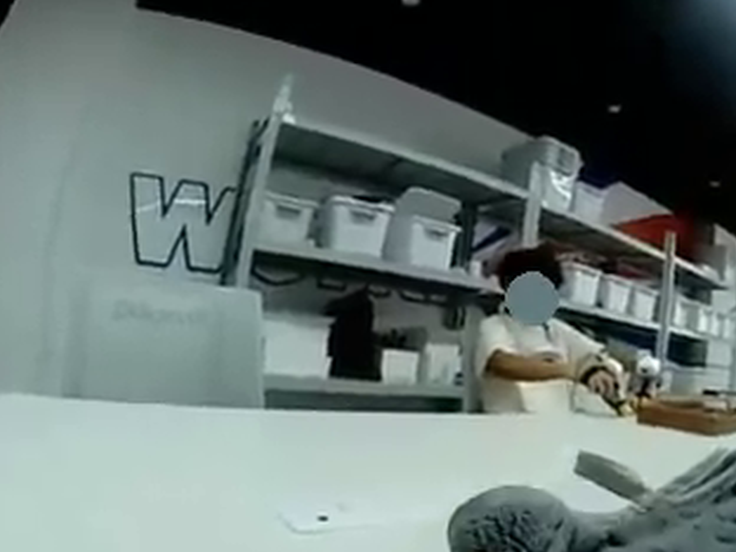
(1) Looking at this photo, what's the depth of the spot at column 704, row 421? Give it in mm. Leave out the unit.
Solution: 824
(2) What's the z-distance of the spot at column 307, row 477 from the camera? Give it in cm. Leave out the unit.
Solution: 42.1
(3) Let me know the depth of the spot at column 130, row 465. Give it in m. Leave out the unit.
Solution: 0.387
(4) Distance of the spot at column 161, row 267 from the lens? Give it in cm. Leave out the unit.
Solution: 232.6
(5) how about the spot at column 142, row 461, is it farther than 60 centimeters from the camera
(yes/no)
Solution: No
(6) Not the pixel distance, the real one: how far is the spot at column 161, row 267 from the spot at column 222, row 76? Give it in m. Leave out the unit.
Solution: 1.036
